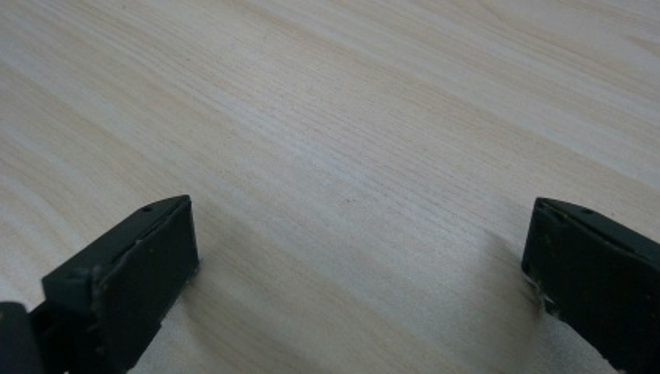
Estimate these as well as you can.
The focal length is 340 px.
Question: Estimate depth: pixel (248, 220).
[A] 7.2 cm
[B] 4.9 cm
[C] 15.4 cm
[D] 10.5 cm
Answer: D

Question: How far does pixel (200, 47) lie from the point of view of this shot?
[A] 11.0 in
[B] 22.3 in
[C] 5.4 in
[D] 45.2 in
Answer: C

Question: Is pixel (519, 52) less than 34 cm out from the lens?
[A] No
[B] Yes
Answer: B

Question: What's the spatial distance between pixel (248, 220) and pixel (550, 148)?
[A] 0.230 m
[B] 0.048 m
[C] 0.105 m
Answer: C

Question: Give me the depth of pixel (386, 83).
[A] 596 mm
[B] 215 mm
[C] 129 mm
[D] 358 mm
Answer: C

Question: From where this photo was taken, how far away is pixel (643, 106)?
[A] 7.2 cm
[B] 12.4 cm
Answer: B

